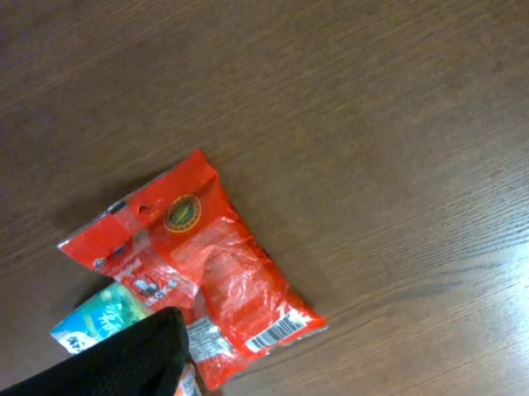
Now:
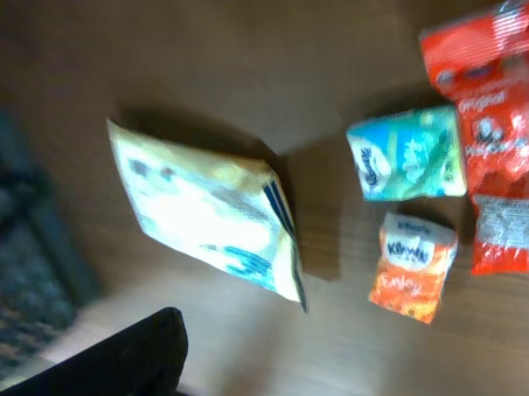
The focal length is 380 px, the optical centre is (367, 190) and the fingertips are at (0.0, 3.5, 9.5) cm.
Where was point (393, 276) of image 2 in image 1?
out of view
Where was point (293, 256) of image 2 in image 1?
out of view
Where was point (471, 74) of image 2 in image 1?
[116, 253]
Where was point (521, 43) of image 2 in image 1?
[139, 223]
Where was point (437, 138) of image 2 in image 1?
[119, 304]
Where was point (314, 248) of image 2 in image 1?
out of view
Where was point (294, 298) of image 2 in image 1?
out of view
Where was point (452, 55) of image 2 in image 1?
[94, 247]
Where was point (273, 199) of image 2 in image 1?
out of view
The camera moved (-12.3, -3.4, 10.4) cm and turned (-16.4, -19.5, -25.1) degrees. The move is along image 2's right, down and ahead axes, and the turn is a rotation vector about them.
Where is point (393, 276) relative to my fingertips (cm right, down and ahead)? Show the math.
Same point in image 1: out of view, so can't triangulate
Depth by eye ≈ 27.5 cm
Right of the camera = (x − centre x) × depth ÷ focal length = (393 − 367) × 27.5 ÷ 380 = 1.9 cm
Down from the camera = (y − centre y) × depth ÷ focal length = (276 − 190) × 27.5 ÷ 380 = 6.2 cm
From the fingertips = (right, down, depth) − fingertips = (1.9, 6.2, 27.5) − (0.0, 3.5, 9.5) = (1.9, 2.7, 18.0) cm
Between the fingers? no
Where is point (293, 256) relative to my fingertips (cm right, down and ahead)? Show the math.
Same point in image 1: out of view, so can't triangulate
Depth by eye ≈ 31.6 cm
Right of the camera = (x − centre x) × depth ÷ focal length = (293 − 367) × 31.6 ÷ 380 = -6.2 cm
Down from the camera = (y − centre y) × depth ÷ focal length = (256 − 190) × 31.6 ÷ 380 = 5.5 cm
From the fingertips = (right, down, depth) − fingertips = (-6.2, 5.5, 31.6) − (0.0, 3.5, 9.5) = (-6.2, 2.0, 22.1) cm
Between the fingers? no
